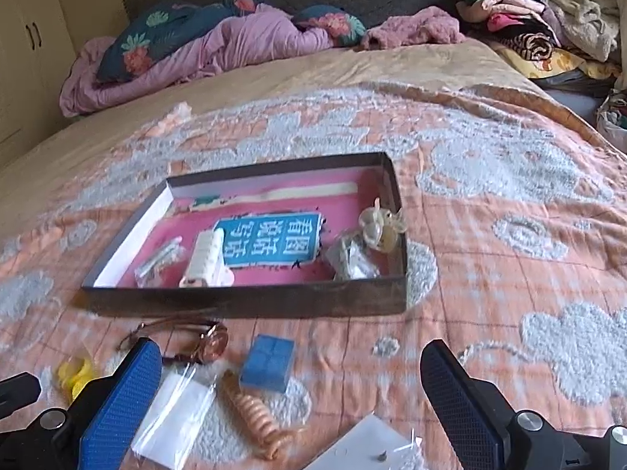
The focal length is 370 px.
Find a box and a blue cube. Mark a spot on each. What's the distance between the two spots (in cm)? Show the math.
Box: at (335, 186), depth ≈ 45.0 cm
Blue cube: at (271, 355), depth ≈ 24.8 cm
Gap in the image plane ≈ 16.3 cm
Depth gap = 45.0 - 24.8 = 20.2 cm
Straight-line distance = sqrt(gap in the image plane^2 + depth gap^2) = sqrt(16.3^2 + 20.2^2) = 26.0 cm
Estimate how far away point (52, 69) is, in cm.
217.8
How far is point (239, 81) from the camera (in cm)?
120.2
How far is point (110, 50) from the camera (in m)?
1.356
